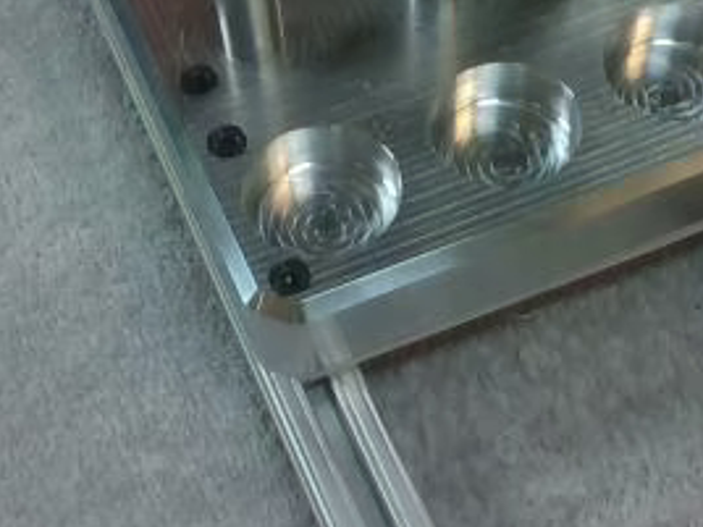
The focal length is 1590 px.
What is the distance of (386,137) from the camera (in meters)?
0.401

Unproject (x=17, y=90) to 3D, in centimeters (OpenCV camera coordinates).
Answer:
(-9.8, -5.1, 48.3)

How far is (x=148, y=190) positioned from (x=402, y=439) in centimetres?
10.7

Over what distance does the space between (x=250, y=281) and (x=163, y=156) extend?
64 mm

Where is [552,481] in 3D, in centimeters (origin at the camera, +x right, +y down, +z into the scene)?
(5.2, 5.6, 41.0)

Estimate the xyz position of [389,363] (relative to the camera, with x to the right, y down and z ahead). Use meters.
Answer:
(0.010, 0.027, 0.429)

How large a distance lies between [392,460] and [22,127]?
161 millimetres

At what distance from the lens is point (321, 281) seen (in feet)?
1.254

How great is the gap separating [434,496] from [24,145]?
161 millimetres

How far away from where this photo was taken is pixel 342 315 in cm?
38.4

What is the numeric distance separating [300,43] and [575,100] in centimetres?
7.3

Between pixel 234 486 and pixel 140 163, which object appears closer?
pixel 234 486

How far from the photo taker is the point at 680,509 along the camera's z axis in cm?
40.4

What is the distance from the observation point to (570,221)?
15.37 inches

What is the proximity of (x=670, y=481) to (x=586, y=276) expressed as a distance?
6.4 centimetres

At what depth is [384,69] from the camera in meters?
0.412

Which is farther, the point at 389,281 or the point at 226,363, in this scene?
the point at 226,363

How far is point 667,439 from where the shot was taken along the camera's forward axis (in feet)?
1.360

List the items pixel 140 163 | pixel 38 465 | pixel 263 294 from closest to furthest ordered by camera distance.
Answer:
pixel 263 294 → pixel 38 465 → pixel 140 163

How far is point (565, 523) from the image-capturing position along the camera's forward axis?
1.325 ft

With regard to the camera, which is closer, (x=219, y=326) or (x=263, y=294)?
(x=263, y=294)

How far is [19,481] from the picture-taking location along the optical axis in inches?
16.44

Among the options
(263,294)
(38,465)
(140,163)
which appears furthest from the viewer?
(140,163)
